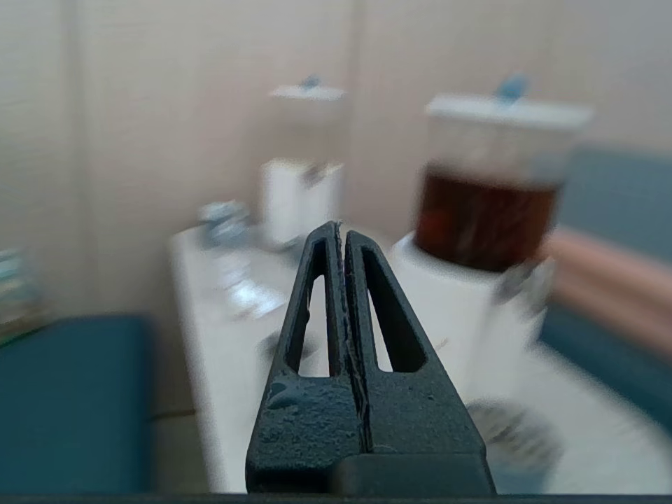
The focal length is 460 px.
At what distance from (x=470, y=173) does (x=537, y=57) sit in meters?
1.500

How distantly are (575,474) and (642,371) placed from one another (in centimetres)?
103.7

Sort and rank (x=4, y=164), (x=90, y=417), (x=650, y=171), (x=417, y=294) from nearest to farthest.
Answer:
1. (x=417, y=294)
2. (x=90, y=417)
3. (x=4, y=164)
4. (x=650, y=171)

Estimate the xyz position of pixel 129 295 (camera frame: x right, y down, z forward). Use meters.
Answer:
(-0.706, 0.146, 1.505)

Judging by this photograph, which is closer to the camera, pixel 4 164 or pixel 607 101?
pixel 4 164

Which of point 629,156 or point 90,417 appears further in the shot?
point 629,156

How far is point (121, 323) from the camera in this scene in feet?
4.705

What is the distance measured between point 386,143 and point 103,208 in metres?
0.989

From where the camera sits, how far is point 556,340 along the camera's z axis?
5.594 feet

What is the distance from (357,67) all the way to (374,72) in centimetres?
6.7

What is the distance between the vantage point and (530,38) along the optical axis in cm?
174.2

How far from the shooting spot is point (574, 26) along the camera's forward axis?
5.457 feet

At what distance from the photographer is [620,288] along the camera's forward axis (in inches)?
56.40

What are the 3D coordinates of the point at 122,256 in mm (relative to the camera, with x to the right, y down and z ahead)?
(-701, 14, 1444)

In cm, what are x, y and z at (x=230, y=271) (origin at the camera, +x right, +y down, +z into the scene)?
(-23.6, 4.2, 100.6)

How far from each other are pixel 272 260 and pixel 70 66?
762 mm

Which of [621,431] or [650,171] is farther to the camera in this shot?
[650,171]

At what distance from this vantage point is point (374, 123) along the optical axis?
5.340 feet

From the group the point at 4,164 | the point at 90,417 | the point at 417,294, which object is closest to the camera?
the point at 417,294

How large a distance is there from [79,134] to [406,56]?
106.5 cm

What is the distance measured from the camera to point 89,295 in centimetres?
145.2

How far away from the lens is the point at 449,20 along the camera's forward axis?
1577 mm

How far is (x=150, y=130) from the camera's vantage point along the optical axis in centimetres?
133.5
